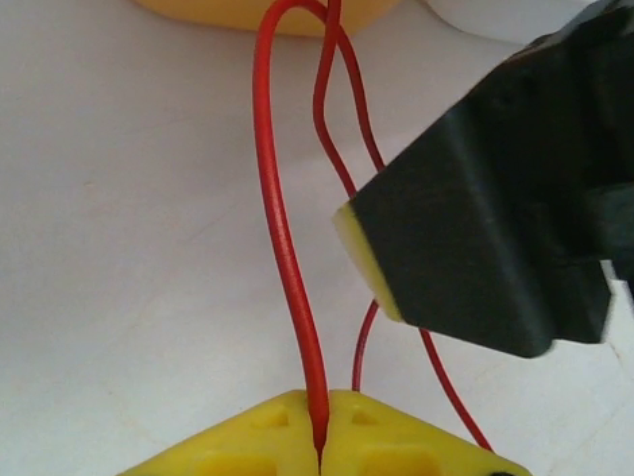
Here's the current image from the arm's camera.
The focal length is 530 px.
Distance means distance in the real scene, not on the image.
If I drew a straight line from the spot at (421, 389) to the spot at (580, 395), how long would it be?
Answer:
4.1 inches
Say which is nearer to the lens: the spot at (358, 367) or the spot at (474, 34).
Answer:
The spot at (358, 367)
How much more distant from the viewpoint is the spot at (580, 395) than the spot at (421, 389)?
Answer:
1.6 inches
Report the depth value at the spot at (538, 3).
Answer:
10.1 inches
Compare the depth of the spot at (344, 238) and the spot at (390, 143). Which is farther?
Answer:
The spot at (390, 143)
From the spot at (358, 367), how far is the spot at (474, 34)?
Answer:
7.9 inches
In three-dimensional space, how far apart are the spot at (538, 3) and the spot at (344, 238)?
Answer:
7.7 inches
